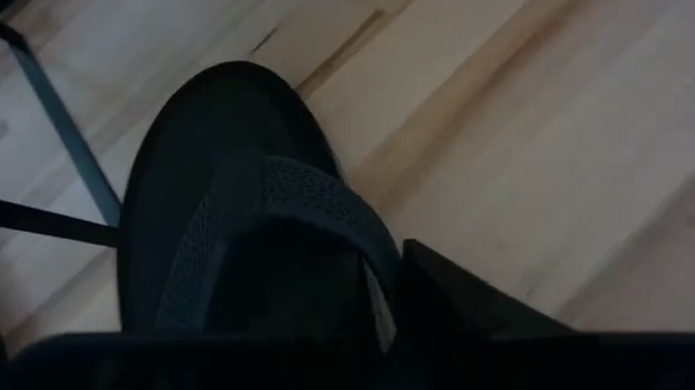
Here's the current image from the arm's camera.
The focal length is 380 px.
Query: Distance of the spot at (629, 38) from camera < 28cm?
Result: yes
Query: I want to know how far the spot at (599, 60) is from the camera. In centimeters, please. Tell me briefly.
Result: From where the picture was taken, the spot at (599, 60) is about 15.6cm away.
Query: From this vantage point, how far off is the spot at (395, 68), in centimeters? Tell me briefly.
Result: From the viewpoint of this photo, the spot at (395, 68) is 17.8cm away.
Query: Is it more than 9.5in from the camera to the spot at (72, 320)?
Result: no
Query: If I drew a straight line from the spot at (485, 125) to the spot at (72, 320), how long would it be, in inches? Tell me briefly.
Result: Measured in 3D, the distance from the spot at (485, 125) to the spot at (72, 320) is 8.4in.
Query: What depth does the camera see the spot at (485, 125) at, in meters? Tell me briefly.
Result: The spot at (485, 125) has a depth from the camera of 0.160m.
